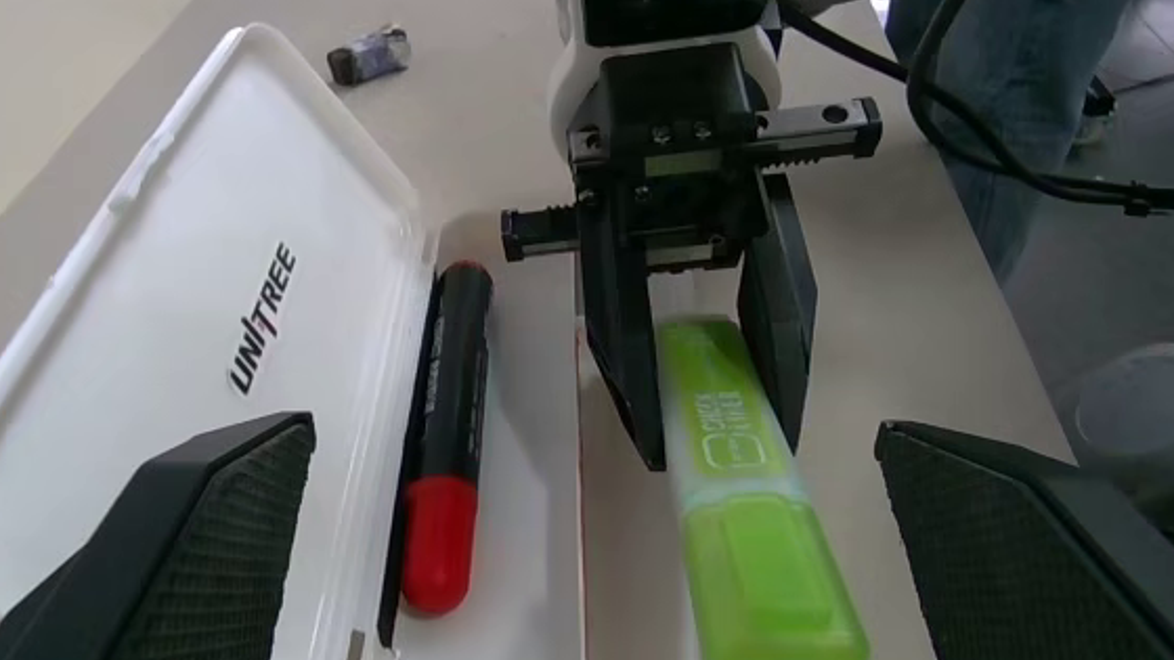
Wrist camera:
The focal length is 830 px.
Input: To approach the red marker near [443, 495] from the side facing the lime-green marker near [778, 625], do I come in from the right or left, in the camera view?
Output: right
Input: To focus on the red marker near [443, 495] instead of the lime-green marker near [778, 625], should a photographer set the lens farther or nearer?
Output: farther
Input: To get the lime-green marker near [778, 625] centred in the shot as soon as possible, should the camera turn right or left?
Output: right
